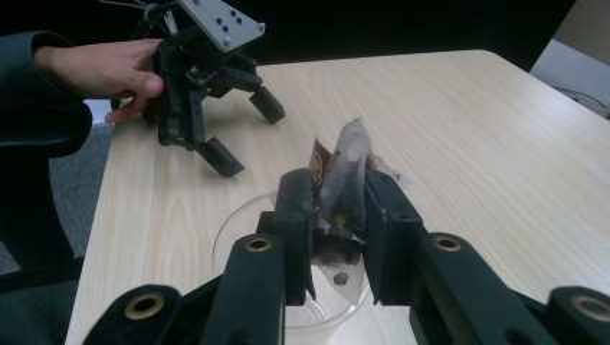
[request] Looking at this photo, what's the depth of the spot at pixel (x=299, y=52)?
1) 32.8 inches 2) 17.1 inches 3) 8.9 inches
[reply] 1
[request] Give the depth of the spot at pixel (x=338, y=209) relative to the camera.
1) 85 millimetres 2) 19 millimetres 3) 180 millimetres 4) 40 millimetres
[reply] 1
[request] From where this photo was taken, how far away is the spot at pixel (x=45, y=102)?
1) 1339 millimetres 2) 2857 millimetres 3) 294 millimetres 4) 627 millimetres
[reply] 3
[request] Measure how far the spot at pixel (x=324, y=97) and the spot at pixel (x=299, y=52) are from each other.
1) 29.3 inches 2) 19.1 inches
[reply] 2
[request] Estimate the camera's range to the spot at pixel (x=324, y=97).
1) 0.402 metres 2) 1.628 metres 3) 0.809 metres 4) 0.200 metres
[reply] 1
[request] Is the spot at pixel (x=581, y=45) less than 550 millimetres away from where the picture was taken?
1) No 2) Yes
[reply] 1
